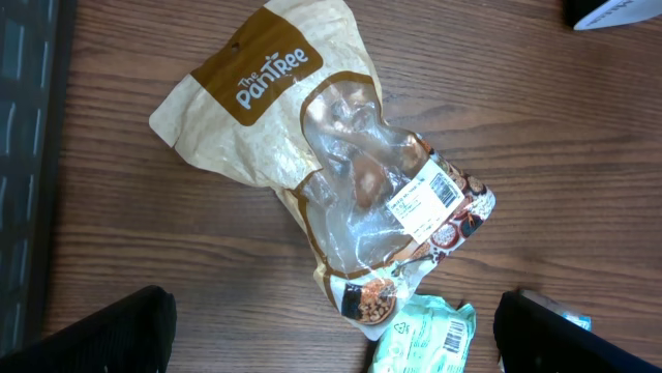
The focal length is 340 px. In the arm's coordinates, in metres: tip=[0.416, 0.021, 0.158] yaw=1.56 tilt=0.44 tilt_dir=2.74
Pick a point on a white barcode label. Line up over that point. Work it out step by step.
White barcode label: pixel (426, 201)
Going straight down, the gripper lands at: (292, 220)
Offset right in the picture ≈ 0.090 m
Offset up in the picture ≈ 0.017 m
Picture right, in the arm's axes = (cos(yaw), sin(yaw)) = (cos(1.56), sin(1.56)) = (0.011, 1.000)
Picture up, in the arm's axes = (-sin(yaw), cos(yaw)) = (-1.000, 0.011)
Move = offset right × picture right + offset up × picture up = 0.090 × (0.011, 1.000) + 0.017 × (-1.000, 0.011) = (-0.016, 0.090) m
New position = tip + move = (0.416, 0.021) + (-0.016, 0.090) = (0.400, 0.111) m
Distance to move = √((-0.016)² + 0.090²) = 0.091 m
Lined up before the move (within 0.02 m)? 0.091 ≥ 0.02, so no
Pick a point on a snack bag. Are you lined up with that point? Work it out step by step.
Snack bag: pixel (267, 118)
Going straight down, the gripper lands at: (292, 220)
Offset right in the picture ≈ -0.019 m
Offset up in the picture ≈ 0.069 m
Picture right, in the arm's axes = (cos(yaw), sin(yaw)) = (cos(1.56), sin(1.56)) = (0.011, 1.000)
Picture up, in the arm's axes = (-sin(yaw), cos(yaw)) = (-1.000, 0.011)
Move = offset right × picture right + offset up × picture up = -0.019 × (0.011, 1.000) + 0.069 × (-1.000, 0.011) = (-0.069, -0.018) m
New position = tip + move = (0.416, 0.021) + (-0.069, -0.018) = (0.347, 0.003) m
Distance to move = √((-0.069)² + (-0.018)²) = 0.071 m
Lined up (within 0.02 m)? 0.071 ≥ 0.02, so no
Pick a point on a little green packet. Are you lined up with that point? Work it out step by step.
Little green packet: pixel (428, 335)
Going straight down, the gripper lands at: (292, 220)
Offset right in the picture ≈ 0.103 m
Offset up in the picture ≈ -0.088 m
Picture right, in the arm's axes = (cos(yaw), sin(yaw)) = (cos(1.56), sin(1.56)) = (0.011, 1.000)
Picture up, in the arm's axes = (-sin(yaw), cos(yaw)) = (-1.000, 0.011)
Move = offset right × picture right + offset up × picture up = 0.103 × (0.011, 1.000) + (-0.088) × (-1.000, 0.011) = (0.089, 0.102) m
New position = tip + move = (0.416, 0.021) + (0.089, 0.102) = (0.505, 0.123) m
Distance to move = √(0.089² + 0.102²) = 0.135 m
Lined up (within 0.02 m)? 0.135 ≥ 0.02, so no
